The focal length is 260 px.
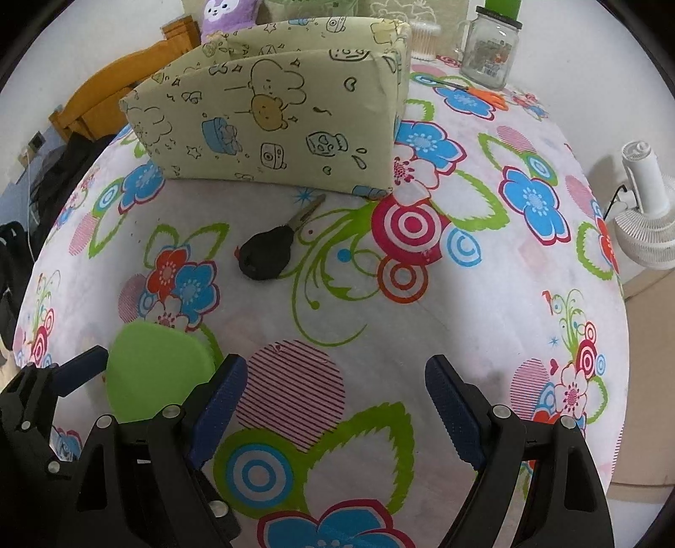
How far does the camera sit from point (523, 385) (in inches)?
4.62

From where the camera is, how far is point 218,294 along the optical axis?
0.15 metres

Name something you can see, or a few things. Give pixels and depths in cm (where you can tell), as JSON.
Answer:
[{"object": "black-headed key", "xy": [268, 255], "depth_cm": 14.9}, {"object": "white fan", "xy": [646, 227]}, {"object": "green lid", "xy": [159, 372], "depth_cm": 12.3}, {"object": "pale yellow cartoon-print box", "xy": [274, 126], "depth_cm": 12.2}]

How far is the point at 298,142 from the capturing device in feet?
0.42

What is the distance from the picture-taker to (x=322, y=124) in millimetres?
114

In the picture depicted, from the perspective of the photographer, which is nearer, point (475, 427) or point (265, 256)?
point (475, 427)

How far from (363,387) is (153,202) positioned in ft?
0.75

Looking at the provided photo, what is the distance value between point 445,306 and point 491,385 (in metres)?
0.05

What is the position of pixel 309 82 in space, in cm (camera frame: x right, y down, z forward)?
(-1.2, -9.5, 9.2)

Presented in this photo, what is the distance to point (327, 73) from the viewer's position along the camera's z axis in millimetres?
86

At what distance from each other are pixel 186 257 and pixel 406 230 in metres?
0.15

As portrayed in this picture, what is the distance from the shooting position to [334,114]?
107mm

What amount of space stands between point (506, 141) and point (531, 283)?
0.565ft

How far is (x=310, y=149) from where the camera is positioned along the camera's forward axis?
0.438 ft

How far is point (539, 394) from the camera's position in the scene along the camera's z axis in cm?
11.4

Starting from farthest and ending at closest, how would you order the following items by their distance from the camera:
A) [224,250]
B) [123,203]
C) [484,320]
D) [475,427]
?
[123,203] > [224,250] > [484,320] > [475,427]

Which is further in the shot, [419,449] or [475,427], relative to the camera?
[419,449]

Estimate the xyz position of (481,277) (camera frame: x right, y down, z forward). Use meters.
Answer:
(0.091, -0.007, 0.144)
